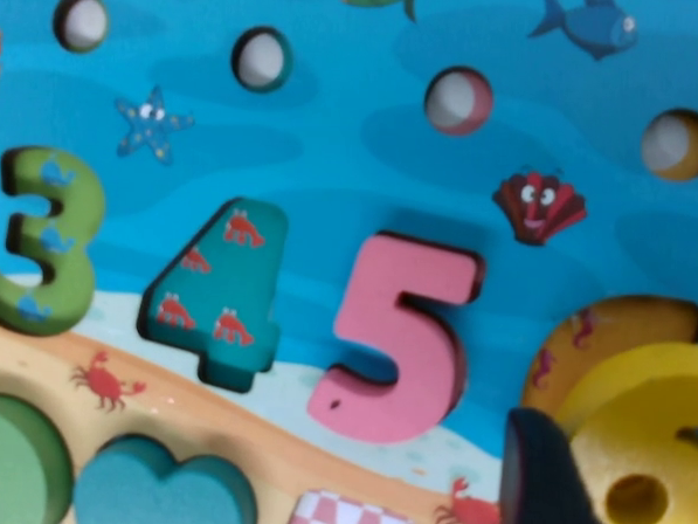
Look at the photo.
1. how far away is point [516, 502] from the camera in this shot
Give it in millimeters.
85 millimeters
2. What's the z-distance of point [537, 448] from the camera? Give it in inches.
3.8 inches
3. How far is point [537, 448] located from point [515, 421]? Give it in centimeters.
1.1 centimeters
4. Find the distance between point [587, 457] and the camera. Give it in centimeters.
11.8 centimeters
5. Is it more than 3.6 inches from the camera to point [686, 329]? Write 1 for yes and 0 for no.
1
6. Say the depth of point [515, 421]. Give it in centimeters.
10.8 centimeters
